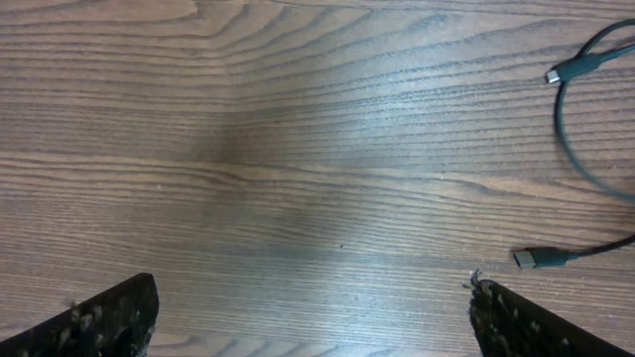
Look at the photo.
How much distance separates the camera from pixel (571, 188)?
25.9 cm
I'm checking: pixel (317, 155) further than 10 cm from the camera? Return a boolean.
true
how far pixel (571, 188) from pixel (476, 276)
10.4 cm
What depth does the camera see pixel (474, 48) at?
24.1 cm
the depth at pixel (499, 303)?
8.2 cm
